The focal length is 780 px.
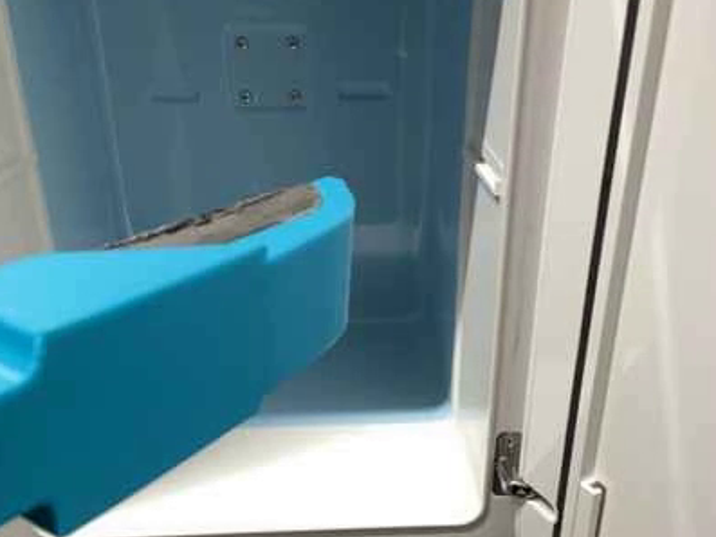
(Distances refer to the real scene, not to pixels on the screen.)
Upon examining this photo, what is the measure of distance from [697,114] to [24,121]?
25.4 centimetres

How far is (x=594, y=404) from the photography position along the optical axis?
28.1cm

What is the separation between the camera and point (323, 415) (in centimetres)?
44.9

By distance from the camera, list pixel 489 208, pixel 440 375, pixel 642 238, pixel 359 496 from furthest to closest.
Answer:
pixel 440 375 > pixel 359 496 > pixel 489 208 > pixel 642 238

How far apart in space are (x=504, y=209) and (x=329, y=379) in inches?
8.67

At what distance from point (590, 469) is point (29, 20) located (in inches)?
11.36

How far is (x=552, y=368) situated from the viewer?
11.68 inches

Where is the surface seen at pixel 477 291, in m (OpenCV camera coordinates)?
(0.051, 0.010, 0.339)

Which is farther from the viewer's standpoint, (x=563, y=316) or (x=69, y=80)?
(x=69, y=80)

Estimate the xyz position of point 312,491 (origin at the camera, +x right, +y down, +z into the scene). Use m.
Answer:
(-0.023, 0.112, 0.386)

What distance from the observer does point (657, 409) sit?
0.25m

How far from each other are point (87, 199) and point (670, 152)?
10.43 inches

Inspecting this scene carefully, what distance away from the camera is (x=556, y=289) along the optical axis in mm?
285

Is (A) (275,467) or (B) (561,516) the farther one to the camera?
(A) (275,467)

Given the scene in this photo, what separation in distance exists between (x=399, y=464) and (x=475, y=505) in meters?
0.05

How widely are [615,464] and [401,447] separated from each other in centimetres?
15.0

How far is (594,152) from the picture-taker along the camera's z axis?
25.7cm

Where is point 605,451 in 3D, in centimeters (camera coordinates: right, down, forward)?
(9.0, 6.7, 28.3)

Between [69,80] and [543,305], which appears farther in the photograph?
[69,80]

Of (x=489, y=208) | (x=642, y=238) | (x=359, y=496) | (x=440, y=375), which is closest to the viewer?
(x=642, y=238)

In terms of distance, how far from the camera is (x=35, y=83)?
1.114 ft

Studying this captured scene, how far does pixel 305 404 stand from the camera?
0.46m

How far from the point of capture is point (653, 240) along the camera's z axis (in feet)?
0.80
